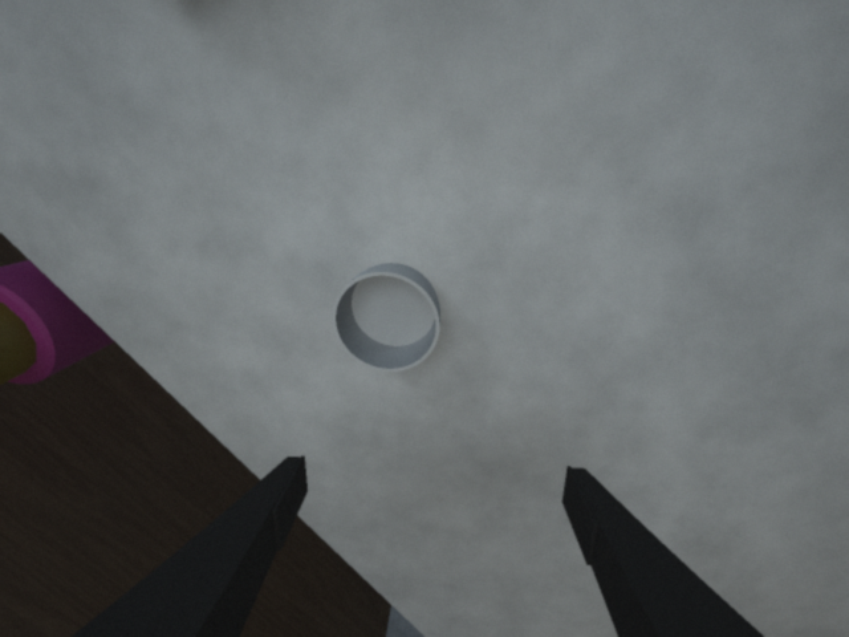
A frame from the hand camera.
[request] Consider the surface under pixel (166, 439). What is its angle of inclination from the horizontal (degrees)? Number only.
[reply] 90
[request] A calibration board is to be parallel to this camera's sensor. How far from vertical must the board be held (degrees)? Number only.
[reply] 66
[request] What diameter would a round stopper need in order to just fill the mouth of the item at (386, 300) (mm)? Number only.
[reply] 62
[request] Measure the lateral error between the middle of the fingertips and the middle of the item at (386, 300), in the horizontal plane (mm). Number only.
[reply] 46
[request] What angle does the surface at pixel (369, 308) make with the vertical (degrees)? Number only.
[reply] 90
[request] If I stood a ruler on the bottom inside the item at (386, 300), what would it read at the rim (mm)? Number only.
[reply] 27
